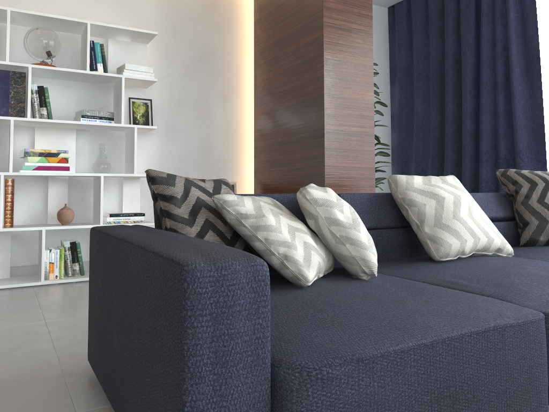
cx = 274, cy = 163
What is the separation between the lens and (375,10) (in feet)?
16.3

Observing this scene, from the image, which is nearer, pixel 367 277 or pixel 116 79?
pixel 367 277

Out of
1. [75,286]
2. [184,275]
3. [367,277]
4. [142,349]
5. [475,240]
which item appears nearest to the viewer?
[184,275]

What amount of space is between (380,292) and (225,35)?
328cm

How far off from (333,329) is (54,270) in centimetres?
270

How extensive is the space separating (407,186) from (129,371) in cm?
146

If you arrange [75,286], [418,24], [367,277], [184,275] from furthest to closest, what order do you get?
1. [418,24]
2. [75,286]
3. [367,277]
4. [184,275]

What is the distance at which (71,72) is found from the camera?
3287 millimetres

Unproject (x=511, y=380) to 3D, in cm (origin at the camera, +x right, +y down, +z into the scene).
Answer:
(58, 53, 117)

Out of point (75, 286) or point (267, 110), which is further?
point (267, 110)

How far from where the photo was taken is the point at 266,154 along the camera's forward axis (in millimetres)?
3964

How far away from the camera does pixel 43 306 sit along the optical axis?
256cm

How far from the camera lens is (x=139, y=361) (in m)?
1.06

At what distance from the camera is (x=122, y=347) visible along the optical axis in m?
1.20

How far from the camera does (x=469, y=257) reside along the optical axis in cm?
208

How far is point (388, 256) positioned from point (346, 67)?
1.65 m

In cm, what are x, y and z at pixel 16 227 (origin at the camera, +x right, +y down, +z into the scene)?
(-170, 42, 312)

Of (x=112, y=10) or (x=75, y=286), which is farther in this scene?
(x=112, y=10)

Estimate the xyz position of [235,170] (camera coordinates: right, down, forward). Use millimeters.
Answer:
(-344, 63, 4188)

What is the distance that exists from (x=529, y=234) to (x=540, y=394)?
4.85 feet

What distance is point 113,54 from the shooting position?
12.1 feet

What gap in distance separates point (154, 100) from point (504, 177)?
104 inches

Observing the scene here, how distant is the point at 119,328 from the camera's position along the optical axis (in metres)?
1.24
